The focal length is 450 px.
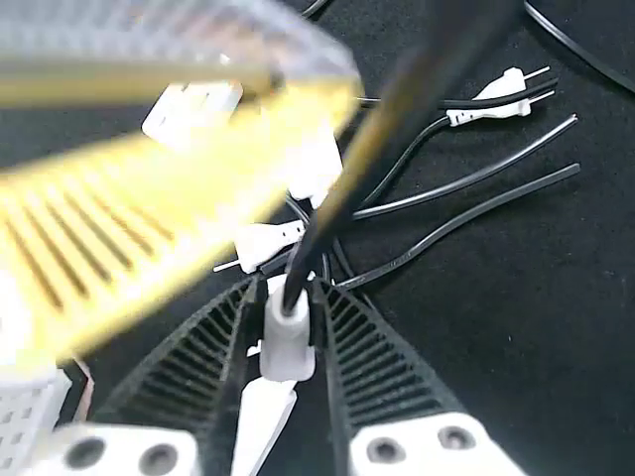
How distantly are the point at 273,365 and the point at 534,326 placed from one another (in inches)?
5.84

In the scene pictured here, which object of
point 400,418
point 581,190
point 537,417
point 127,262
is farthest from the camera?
point 581,190

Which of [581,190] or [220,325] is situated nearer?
[220,325]

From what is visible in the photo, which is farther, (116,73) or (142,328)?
(142,328)

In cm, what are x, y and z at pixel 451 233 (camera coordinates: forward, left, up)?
(22.5, -7.0, -0.1)

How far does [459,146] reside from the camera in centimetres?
23.5

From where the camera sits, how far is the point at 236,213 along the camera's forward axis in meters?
0.07

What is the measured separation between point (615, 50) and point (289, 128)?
253mm

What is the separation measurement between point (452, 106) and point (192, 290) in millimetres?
160

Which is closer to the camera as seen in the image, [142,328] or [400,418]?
[400,418]

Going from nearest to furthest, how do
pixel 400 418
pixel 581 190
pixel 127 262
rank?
1. pixel 127 262
2. pixel 400 418
3. pixel 581 190

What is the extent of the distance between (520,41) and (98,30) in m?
0.24

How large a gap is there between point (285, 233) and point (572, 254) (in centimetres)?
14.0

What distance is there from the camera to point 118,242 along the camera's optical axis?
5.9cm

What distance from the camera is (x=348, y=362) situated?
96 millimetres

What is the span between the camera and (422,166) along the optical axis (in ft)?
0.76

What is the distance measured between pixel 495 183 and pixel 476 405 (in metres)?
0.11

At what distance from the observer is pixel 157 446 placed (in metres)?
0.07

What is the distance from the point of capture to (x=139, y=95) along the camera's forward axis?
0.809ft

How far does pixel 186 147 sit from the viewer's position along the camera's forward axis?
67 mm

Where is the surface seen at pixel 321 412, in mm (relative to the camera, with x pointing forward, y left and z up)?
(209, -5, -83)

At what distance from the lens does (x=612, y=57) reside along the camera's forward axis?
24.4 cm

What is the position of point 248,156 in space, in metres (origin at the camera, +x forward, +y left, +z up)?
(0.071, 0.010, 0.012)
